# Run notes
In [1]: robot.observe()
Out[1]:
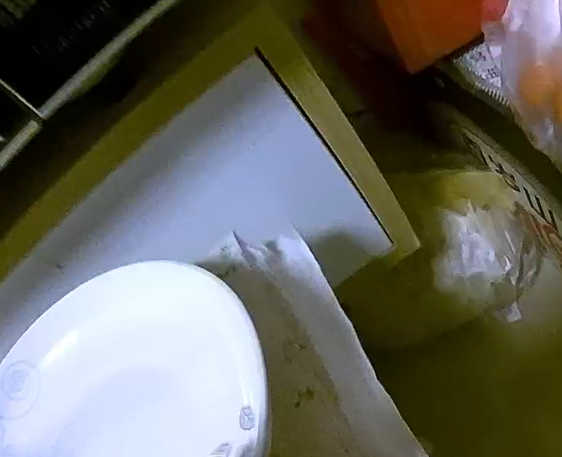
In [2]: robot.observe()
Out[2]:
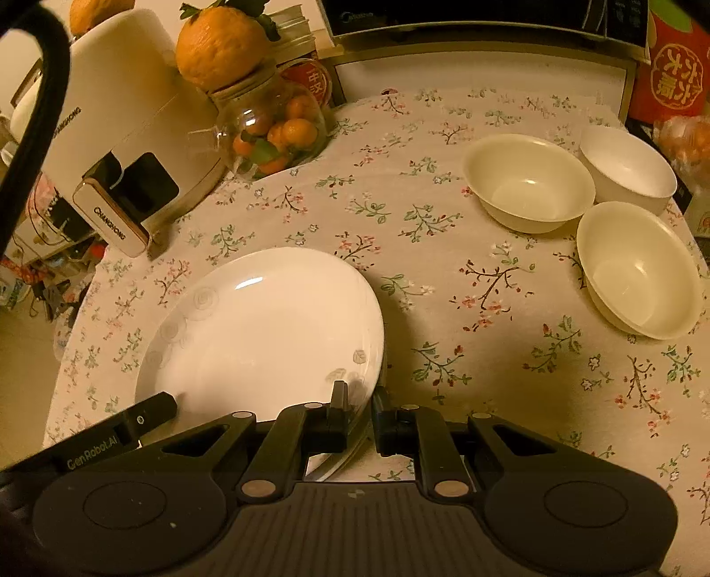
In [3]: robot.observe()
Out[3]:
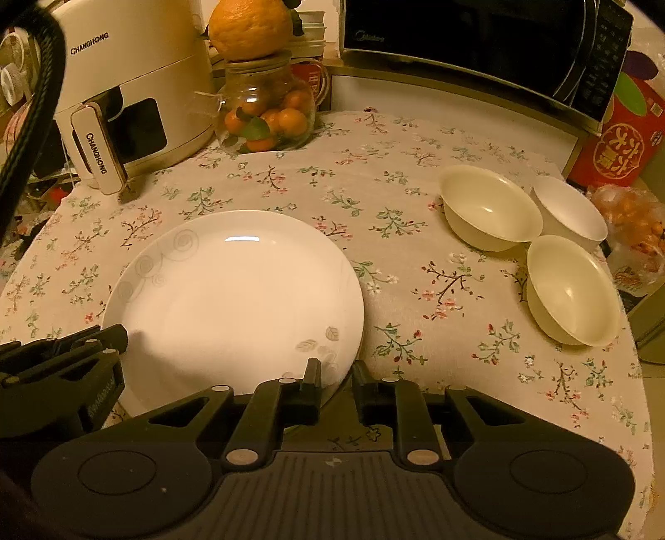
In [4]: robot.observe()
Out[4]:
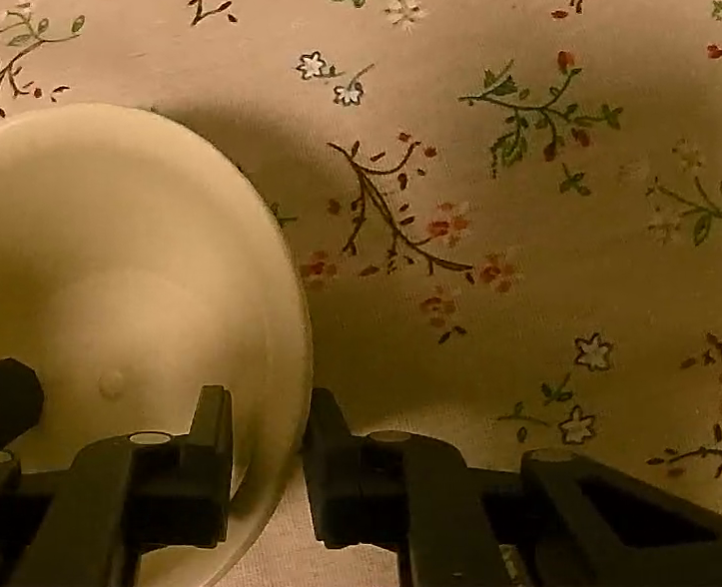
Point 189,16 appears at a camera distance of 8.9 inches.
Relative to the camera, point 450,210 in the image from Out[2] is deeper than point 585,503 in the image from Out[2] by 9.3 inches.
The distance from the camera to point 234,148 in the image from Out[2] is 14.1 inches.
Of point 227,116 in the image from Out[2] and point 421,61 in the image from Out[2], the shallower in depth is point 227,116 in the image from Out[2].
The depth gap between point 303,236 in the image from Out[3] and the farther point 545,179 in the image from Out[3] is 3.9 inches.
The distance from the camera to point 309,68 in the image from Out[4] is 8.5 inches.
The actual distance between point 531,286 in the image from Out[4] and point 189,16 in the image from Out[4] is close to 5.4 inches.
